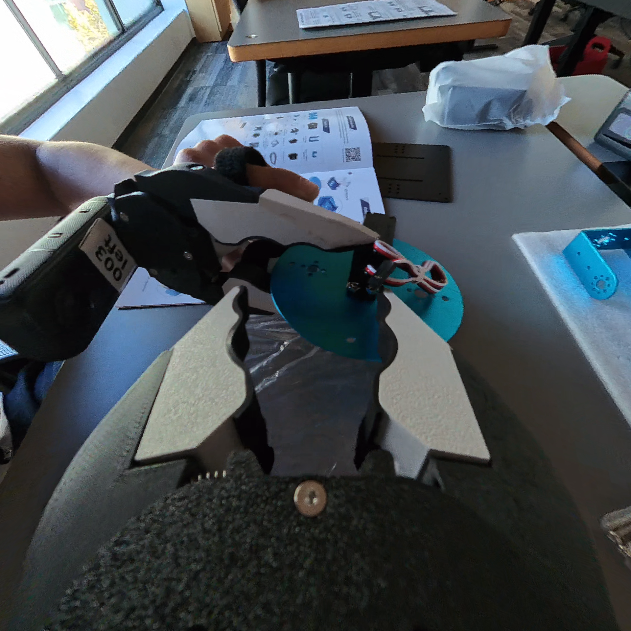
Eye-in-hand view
pixel (x=35, y=144) camera distance: 11.7 inches.
distance from pixel (x=31, y=434) to pixel (x=114, y=383): 2.5 inches.
distance from camera to pixel (x=454, y=369): 3.3 inches.
pixel (x=71, y=17) depth estimate: 81.1 inches.
far object pixel (x=585, y=251) vs pixel (x=99, y=243): Pixel (x=585, y=251).
